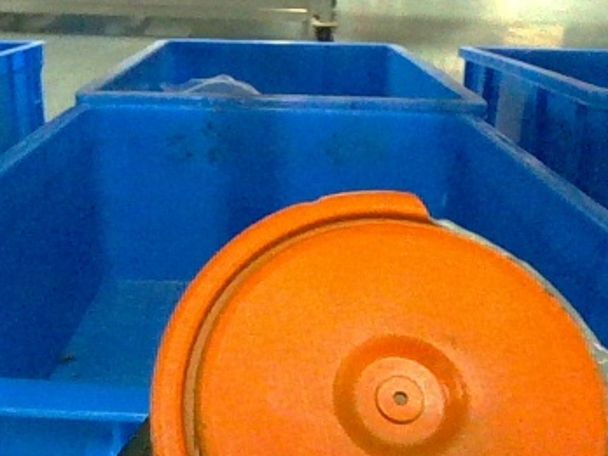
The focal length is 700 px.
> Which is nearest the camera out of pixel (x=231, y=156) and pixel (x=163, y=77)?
pixel (x=231, y=156)
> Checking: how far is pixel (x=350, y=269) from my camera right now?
0.067 m
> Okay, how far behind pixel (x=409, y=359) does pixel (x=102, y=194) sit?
0.509 m
